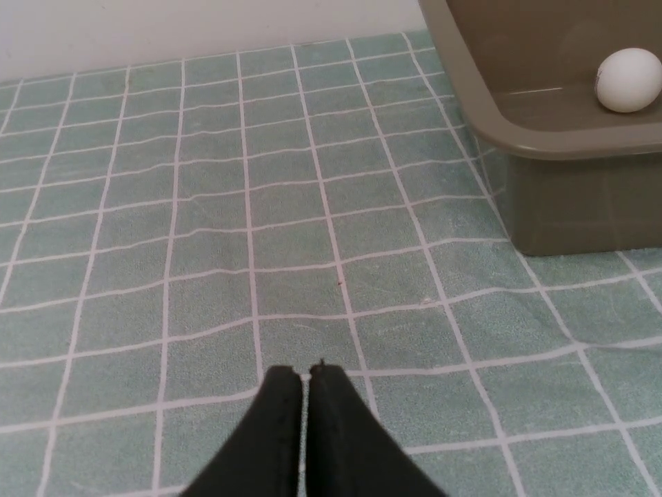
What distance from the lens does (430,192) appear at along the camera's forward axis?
381mm

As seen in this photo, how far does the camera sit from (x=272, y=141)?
438mm

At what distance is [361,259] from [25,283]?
0.19 metres

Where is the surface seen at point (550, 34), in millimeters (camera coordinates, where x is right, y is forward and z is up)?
(147, 434, 144)

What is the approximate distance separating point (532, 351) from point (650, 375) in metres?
0.05

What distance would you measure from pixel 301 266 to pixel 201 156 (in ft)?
0.46

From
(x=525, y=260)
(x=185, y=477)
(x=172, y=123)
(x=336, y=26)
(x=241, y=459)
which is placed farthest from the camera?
(x=336, y=26)

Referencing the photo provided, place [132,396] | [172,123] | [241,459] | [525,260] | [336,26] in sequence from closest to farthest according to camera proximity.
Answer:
[241,459], [132,396], [525,260], [172,123], [336,26]

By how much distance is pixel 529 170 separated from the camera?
0.915 feet

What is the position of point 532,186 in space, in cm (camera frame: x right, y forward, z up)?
(9.0, 28.7, 2.8)

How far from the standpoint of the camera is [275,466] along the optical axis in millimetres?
80

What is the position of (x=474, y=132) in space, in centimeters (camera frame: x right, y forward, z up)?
(6.1, 27.0, 4.9)

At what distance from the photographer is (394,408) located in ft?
0.88

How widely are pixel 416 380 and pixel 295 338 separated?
6.1 centimetres

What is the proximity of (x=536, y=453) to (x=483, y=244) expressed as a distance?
4.87 inches

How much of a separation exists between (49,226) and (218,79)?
0.666 ft

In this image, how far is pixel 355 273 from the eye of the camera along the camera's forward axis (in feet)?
1.09

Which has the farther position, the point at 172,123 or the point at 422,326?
the point at 172,123

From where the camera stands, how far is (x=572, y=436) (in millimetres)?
255

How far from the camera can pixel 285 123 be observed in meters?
0.46

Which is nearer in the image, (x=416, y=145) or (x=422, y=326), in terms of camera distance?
(x=422, y=326)

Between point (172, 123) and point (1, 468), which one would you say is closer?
point (1, 468)

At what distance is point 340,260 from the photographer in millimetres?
341
